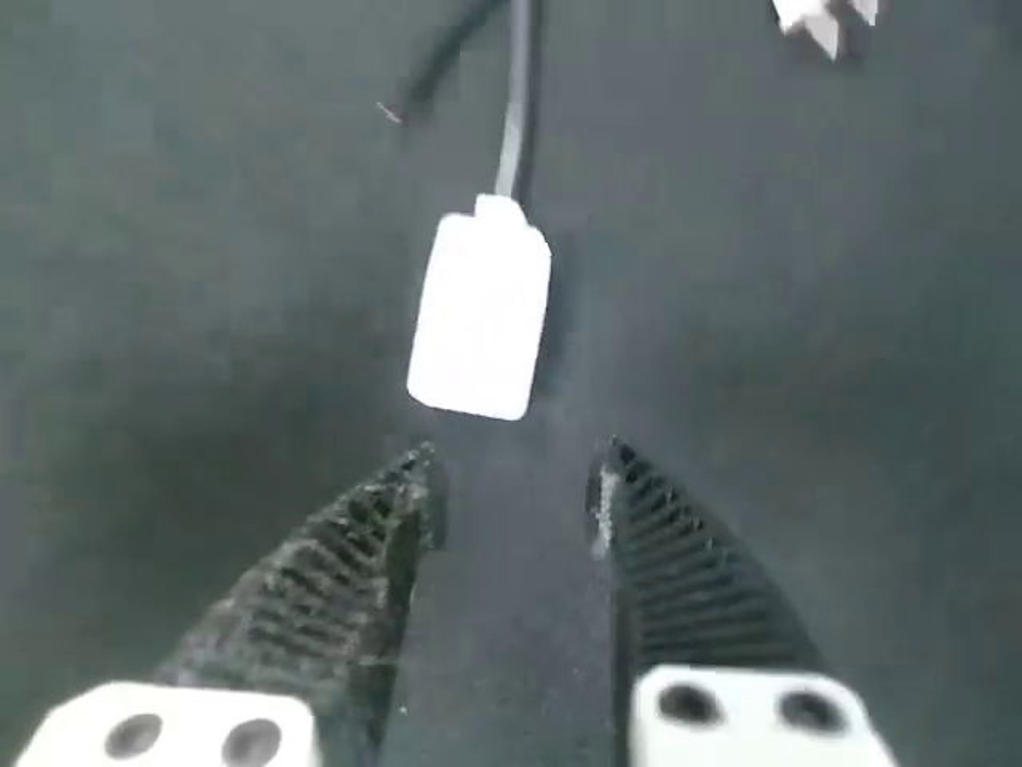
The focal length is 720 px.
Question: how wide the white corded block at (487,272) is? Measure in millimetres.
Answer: About 32 mm across.

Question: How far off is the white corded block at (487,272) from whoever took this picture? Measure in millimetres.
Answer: Maybe 188 mm.

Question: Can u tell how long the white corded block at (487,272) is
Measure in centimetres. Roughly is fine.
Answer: About 6 cm.

